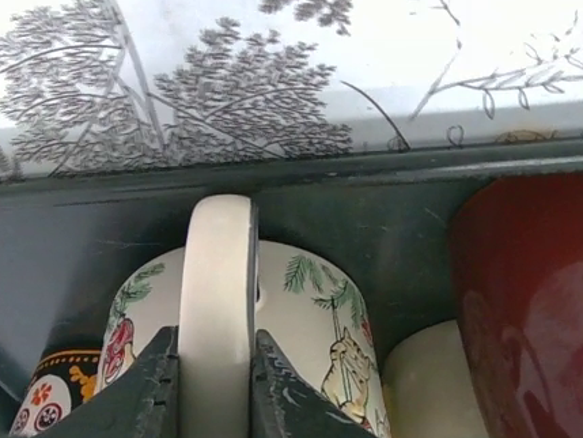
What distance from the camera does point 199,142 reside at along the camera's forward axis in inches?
7.02

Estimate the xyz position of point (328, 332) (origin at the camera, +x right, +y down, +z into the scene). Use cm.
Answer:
(1.0, 3.2, 16.6)

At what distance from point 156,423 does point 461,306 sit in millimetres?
125

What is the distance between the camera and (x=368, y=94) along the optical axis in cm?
16.2

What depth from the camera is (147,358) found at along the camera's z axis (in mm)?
111

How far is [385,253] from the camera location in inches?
8.16

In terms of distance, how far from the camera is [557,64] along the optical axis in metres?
0.152

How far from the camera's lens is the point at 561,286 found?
15.2cm

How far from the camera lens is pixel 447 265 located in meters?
0.208

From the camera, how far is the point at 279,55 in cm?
15.5

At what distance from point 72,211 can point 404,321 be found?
0.134 metres

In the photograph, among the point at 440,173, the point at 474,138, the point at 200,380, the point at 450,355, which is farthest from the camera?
the point at 450,355

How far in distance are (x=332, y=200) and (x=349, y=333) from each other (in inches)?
1.70

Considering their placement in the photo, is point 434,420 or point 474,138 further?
point 434,420

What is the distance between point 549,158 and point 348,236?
0.241 ft

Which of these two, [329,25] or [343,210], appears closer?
[329,25]

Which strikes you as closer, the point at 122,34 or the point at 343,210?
the point at 122,34

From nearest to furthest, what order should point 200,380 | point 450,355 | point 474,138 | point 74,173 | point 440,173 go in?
1. point 200,380
2. point 440,173
3. point 474,138
4. point 74,173
5. point 450,355

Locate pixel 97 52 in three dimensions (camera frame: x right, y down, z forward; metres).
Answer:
(-0.053, -0.045, 0.158)

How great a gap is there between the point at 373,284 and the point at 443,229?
0.121ft

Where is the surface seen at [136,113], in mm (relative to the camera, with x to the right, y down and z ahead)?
(-46, -31, 172)

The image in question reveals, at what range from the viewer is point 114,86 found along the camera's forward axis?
0.166m

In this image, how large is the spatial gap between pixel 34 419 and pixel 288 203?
0.529 feet
